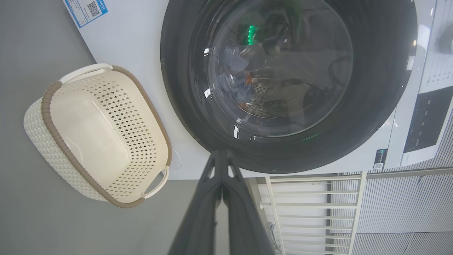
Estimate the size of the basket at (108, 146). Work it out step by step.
Actual span ≈ 27.5 cm
Opposite edges: (62, 77), (144, 200)
Span in the image = √((144 − 62)² + (200 − 77)²) = 148 px
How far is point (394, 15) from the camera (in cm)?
23.2
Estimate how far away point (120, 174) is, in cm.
45.1
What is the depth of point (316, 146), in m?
0.372
